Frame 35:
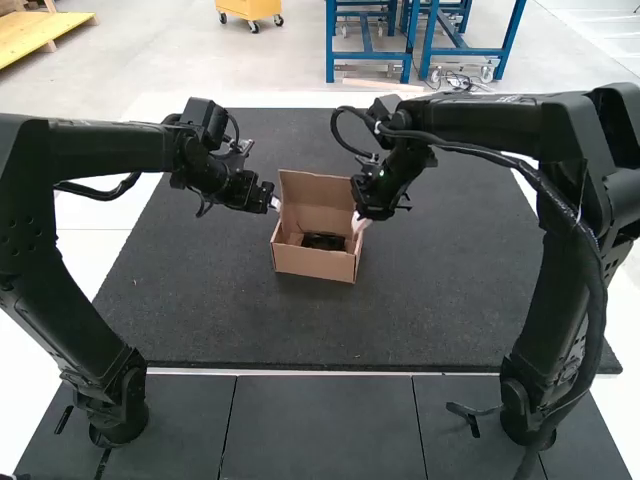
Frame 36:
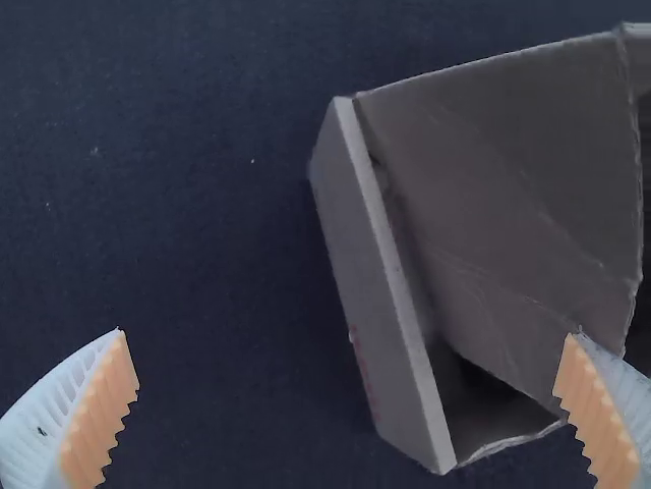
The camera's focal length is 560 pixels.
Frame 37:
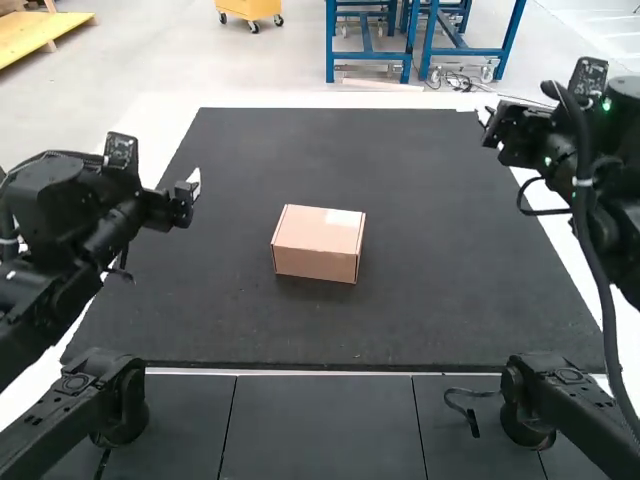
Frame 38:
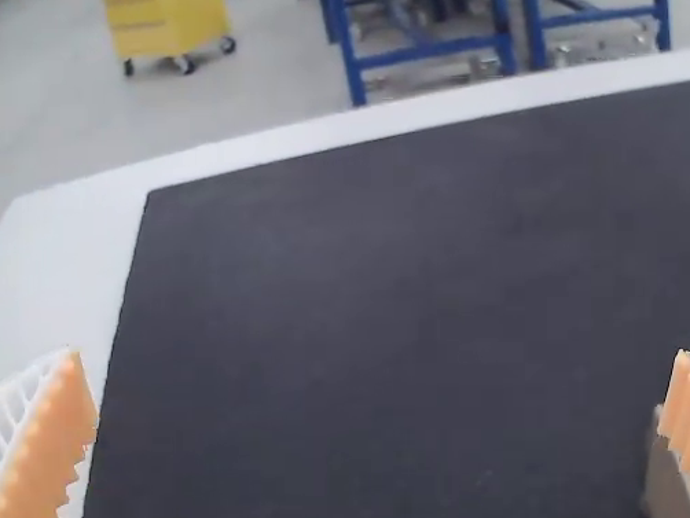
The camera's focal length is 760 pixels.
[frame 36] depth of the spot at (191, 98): 262 mm
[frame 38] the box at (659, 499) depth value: 358 mm
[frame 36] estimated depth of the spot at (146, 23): 266 mm
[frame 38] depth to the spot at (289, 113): 3180 mm
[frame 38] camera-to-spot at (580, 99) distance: 996 mm
